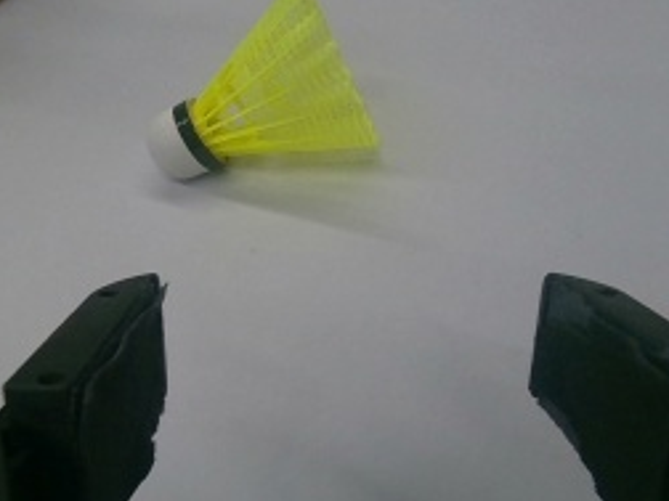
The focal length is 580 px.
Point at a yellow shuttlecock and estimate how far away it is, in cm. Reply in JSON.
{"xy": [277, 104], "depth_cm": 19.3}
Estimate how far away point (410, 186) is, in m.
0.202
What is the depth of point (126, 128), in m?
0.253
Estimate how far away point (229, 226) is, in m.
0.204
